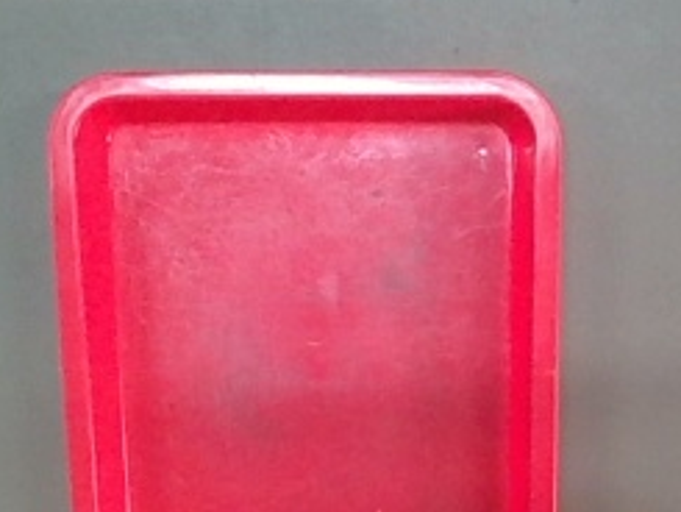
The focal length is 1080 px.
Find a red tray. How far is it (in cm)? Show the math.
Pixel: (309, 262)
Edge pixels: (64, 379), (556, 374)
Span in the image = sqrt((556 - 64)^2 + (379 - 374)^2) = 492 px
Actual span ≈ 26.4 cm
Depth = focal length * actual span / span in the image = 1080 * 26.4 / 492 = 58.0 cm
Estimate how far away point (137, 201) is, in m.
0.583
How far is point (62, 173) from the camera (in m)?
0.556
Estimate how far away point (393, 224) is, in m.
0.589
